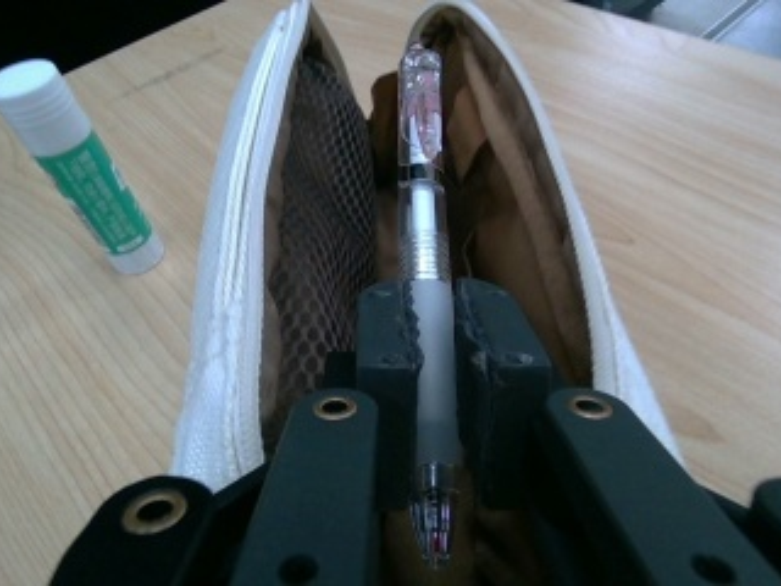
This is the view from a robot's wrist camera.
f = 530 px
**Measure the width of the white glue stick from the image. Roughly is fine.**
24 mm.

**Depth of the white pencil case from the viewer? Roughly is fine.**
111 mm.

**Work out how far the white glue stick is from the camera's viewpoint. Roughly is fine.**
208 mm.

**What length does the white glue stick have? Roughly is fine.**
96 mm.

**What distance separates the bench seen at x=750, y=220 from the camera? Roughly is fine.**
235 mm.

